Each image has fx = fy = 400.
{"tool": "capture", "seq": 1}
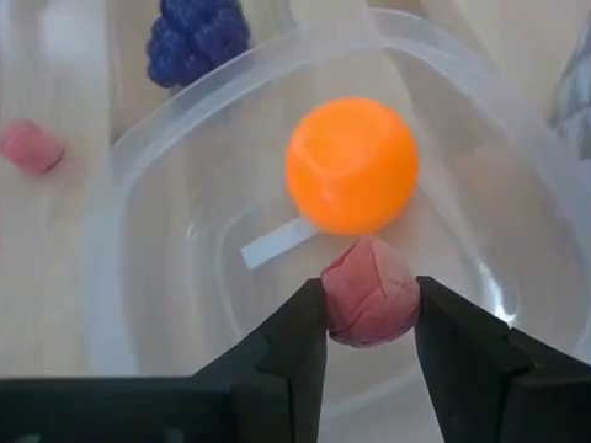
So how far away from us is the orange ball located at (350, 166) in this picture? 13.8 centimeters
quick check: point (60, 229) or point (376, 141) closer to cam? point (376, 141)
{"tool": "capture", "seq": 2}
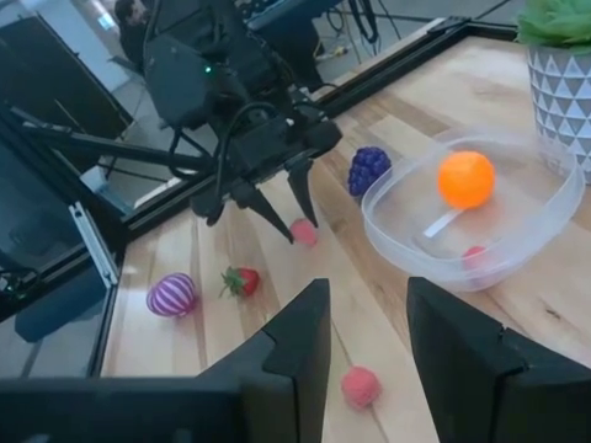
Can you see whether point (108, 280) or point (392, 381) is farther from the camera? point (108, 280)
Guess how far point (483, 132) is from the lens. 46.8 centimeters
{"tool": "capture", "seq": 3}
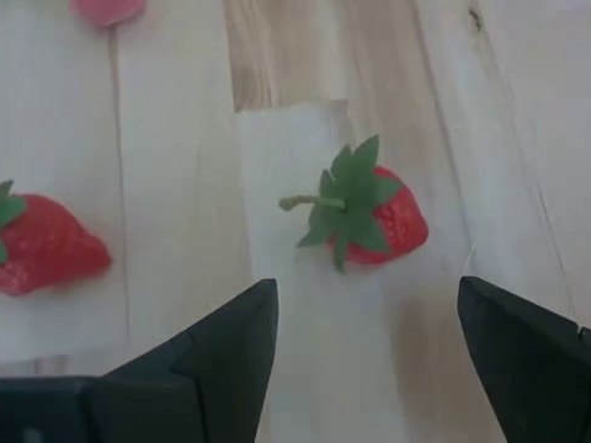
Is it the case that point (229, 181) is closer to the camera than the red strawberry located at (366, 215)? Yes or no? no
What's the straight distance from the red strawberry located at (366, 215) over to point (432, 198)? 3.9 centimeters
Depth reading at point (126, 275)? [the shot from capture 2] 64.8 centimeters
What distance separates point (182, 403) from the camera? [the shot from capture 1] 3.6 centimeters
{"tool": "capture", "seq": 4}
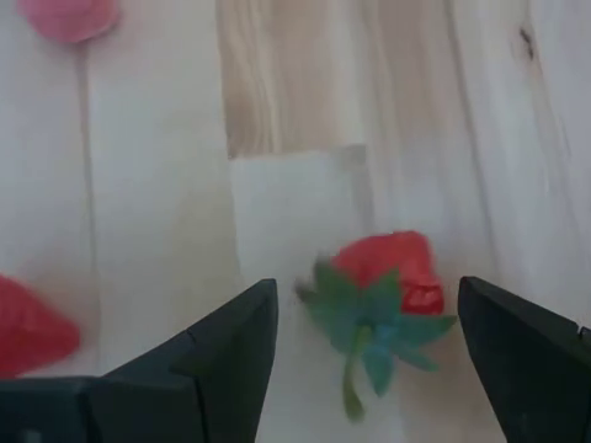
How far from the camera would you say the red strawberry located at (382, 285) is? 10.7 centimeters
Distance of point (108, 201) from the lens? 13.1 centimeters
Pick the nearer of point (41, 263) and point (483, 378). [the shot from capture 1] point (483, 378)
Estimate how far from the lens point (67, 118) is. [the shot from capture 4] 13.6 centimeters
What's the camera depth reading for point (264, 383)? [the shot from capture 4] 9.0 centimeters
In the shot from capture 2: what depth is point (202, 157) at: 70.4 centimeters
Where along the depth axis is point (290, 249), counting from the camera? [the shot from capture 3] 14.4 centimeters
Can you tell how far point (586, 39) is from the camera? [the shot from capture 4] 12.5 centimeters
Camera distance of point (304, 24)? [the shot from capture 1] 24.6 centimeters
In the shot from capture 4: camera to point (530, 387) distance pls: 7.0 centimeters
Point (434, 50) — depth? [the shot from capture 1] 20.9 centimeters
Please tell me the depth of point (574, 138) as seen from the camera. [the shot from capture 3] 14.5 centimeters
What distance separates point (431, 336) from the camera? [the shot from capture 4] 11.2 centimeters
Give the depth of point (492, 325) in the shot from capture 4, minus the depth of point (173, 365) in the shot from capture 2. -35.3 centimeters
